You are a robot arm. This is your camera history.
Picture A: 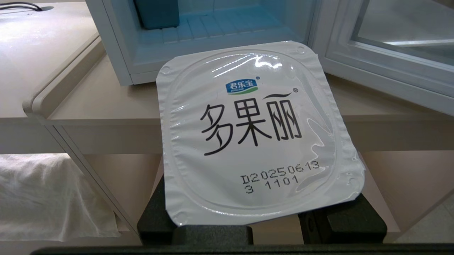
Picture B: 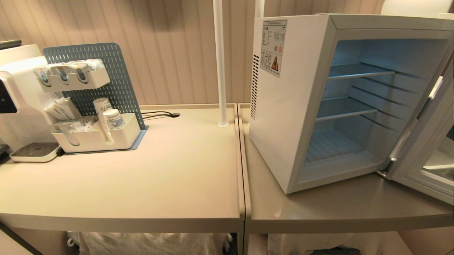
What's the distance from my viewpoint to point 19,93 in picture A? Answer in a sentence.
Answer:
From the lens, point 19,93 in picture A is about 42.8 centimeters away.
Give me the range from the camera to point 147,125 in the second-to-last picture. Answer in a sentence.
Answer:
The picture puts point 147,125 in the second-to-last picture at a depth of 38.0 centimeters.
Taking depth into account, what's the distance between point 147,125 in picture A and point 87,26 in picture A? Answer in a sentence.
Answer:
The actual distance between point 147,125 in picture A and point 87,26 in picture A is close to 51.2 centimeters.
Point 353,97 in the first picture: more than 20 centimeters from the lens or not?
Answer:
Yes.
